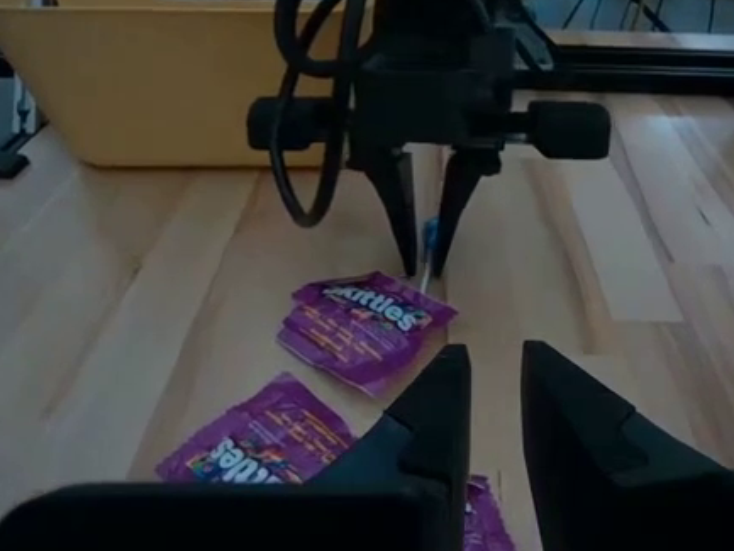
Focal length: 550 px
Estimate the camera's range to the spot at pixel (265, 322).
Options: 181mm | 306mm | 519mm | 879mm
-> 306mm
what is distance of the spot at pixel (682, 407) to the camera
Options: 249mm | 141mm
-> 249mm
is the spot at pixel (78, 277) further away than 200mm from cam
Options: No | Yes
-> Yes
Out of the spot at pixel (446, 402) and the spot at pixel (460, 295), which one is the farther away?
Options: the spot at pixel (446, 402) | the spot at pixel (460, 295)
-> the spot at pixel (460, 295)
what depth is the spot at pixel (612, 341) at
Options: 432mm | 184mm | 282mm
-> 282mm
